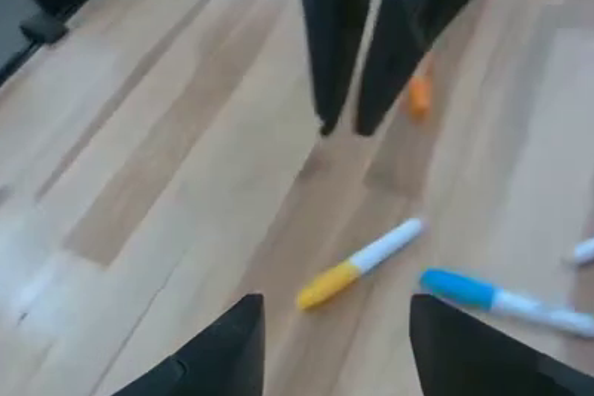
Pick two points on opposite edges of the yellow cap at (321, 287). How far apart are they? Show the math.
Actual span ≈ 3.9 cm
Edge pixels: (297, 305), (354, 265)
Span in the image = √((354 − 297)² + (305 − 265)²) = 70 px
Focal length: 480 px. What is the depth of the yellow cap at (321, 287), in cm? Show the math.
Distance from the camera = focal length × actual span ÷ span in the image = 480 × 3.9 ÷ 70 = 26.7 cm
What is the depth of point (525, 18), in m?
0.374
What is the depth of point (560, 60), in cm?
34.4
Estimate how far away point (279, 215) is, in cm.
31.2
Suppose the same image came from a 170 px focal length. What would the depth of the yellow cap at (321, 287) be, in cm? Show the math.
Distance from the camera = focal length × actual span ÷ span in the image = 170 × 3.9 ÷ 70 = 9.5 cm
